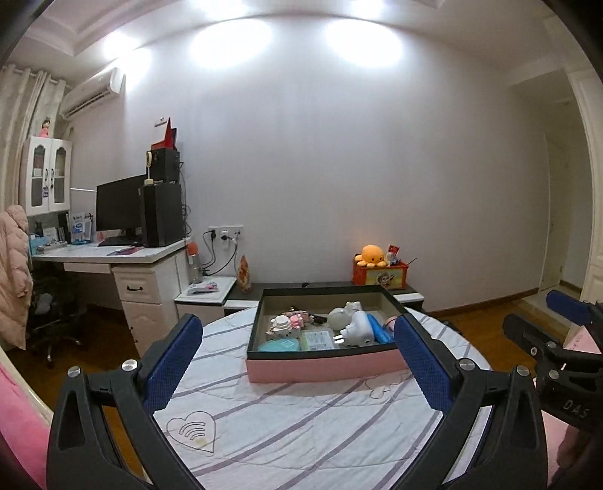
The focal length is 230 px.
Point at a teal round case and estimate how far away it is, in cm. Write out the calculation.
Position in the image: (281, 345)
Endpoints: (260, 345), (300, 345)
Span in the image = 300 - 260 = 40 px
True span ≈ 6.0 cm
Distance = focal length × true span / span in the image = 230 × 6.0 / 40 = 34.5 cm
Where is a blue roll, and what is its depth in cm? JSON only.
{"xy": [379, 328], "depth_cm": 36.5}
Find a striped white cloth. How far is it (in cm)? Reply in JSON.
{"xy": [283, 422], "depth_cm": 22.1}
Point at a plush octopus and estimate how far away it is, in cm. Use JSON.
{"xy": [371, 256], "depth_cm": 134.6}
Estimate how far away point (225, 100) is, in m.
1.312
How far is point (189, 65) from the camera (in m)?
1.225
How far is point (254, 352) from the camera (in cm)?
28.8
